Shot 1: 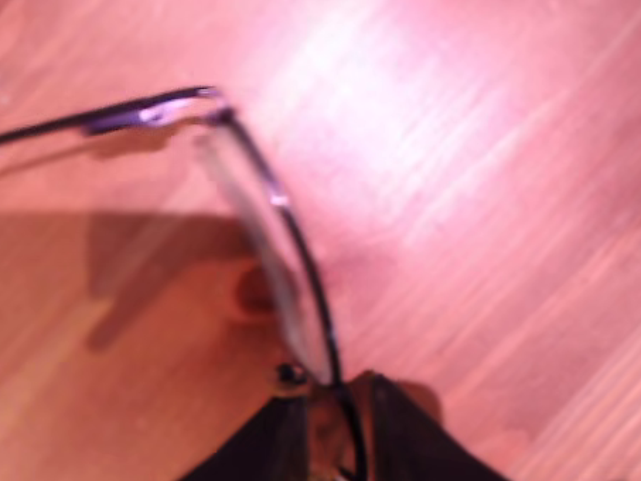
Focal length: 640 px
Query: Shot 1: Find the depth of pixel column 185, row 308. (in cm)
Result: 13.3
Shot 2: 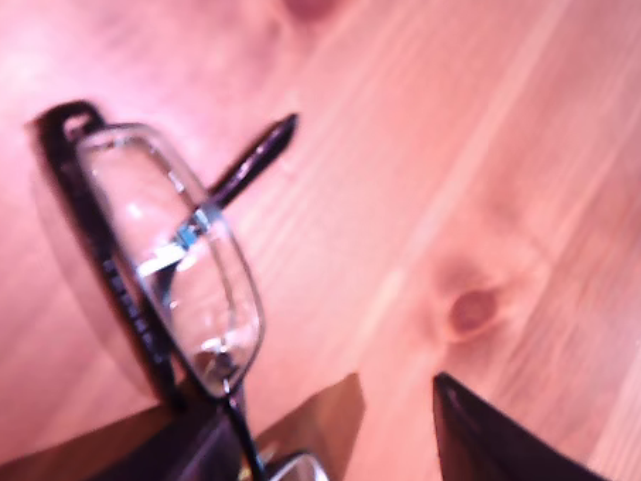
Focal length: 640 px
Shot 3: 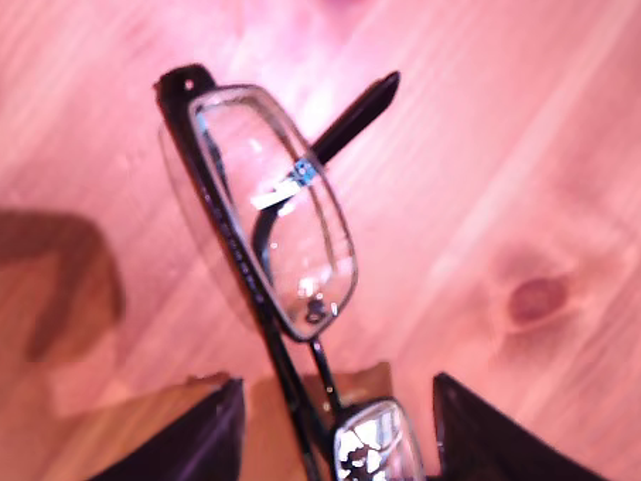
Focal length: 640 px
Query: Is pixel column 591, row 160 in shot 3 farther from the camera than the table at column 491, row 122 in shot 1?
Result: yep
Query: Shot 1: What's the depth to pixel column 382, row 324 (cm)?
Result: 13.7
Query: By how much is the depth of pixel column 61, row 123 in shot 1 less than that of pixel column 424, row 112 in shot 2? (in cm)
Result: 3.2
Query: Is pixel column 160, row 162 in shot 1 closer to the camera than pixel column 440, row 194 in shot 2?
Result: yep
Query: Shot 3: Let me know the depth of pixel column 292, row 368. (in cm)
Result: 14.5
